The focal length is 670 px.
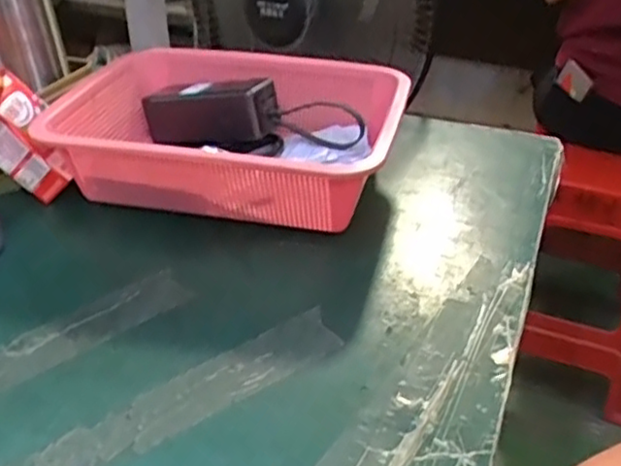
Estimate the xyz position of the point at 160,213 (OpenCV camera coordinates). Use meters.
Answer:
(-0.131, -0.017, 0.592)

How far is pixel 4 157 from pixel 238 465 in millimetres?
361

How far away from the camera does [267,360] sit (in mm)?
449

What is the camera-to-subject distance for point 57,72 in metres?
0.715

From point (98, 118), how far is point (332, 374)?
13.63 inches

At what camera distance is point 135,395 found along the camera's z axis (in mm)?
424

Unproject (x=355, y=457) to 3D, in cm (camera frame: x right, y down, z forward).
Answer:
(2.6, 12.8, 38.2)

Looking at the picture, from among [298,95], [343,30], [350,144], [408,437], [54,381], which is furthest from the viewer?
[343,30]

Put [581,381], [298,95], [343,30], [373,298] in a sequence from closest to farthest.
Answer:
[373,298] → [298,95] → [343,30] → [581,381]

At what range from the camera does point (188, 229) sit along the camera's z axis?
570 mm

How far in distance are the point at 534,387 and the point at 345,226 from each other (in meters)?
0.893

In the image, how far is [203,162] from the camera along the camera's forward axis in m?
0.533

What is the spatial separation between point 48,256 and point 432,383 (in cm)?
32.7

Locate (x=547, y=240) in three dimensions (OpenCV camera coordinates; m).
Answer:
(0.536, 0.016, 1.493)

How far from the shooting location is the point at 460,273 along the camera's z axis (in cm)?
51.5

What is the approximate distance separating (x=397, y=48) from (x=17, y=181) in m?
0.437

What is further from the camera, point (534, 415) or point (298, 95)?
point (534, 415)

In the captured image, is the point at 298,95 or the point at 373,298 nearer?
the point at 373,298

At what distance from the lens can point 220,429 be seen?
1.325 feet

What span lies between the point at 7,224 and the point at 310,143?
27.3 centimetres

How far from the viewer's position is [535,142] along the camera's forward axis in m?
0.687

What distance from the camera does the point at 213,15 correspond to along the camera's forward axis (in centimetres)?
94.0

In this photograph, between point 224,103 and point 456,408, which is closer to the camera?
point 456,408
